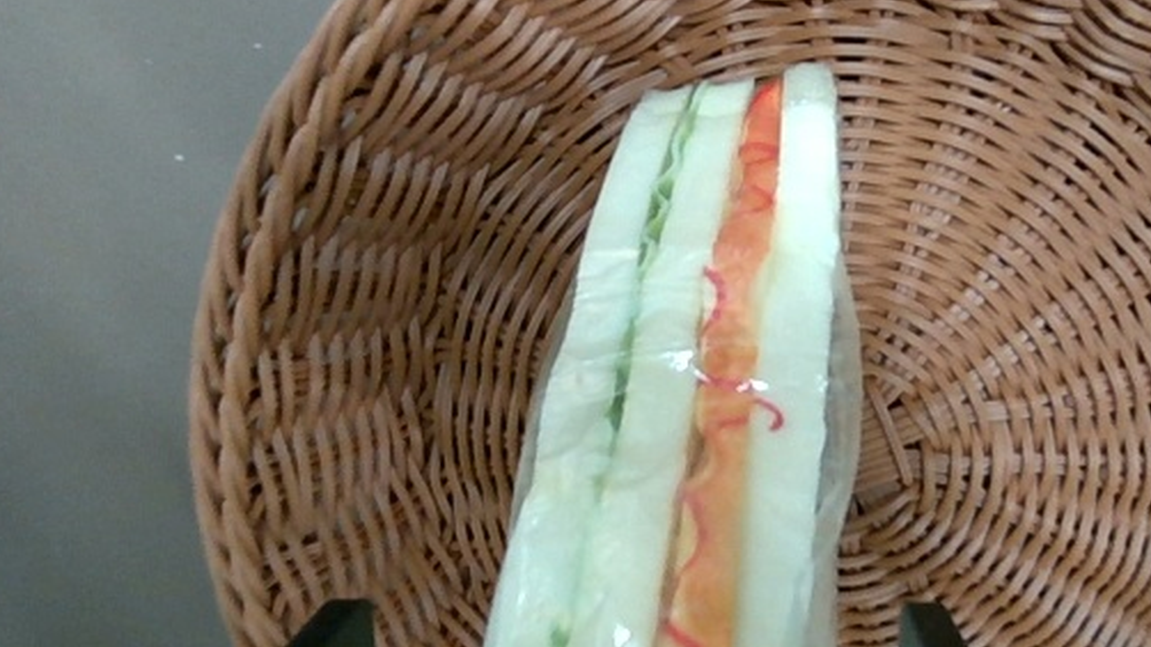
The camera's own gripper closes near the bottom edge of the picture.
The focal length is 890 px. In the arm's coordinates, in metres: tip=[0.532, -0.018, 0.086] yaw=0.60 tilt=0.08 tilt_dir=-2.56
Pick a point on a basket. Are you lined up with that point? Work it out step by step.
Basket: at (1133, 67)
Spot straight below the gripper: (644, 615)
Offset right in the image ≈ 0.105 m
Offset up in the image ≈ 0.104 m
Image right, in the arm's axes = (cos(yaw), sin(yaw)) = (cos(0.60), sin(0.60)) = (0.825, 0.565)
Image up, in the arm's axes = (-sin(yaw), cos(yaw)) = (-0.565, 0.825)
Move = offset right · image right + offset up · image up = 0.105 · (0.825, 0.565) + 0.104 · (-0.565, 0.825) = (0.028, 0.145) m
Target = tip + move = (0.532, -0.018) + (0.028, 0.145) = (0.560, 0.127) m
Length of the move = √(0.028² + 0.145²) = 0.148 m
Lined up (within 0.02 m)? 0.148 ≥ 0.02, so no
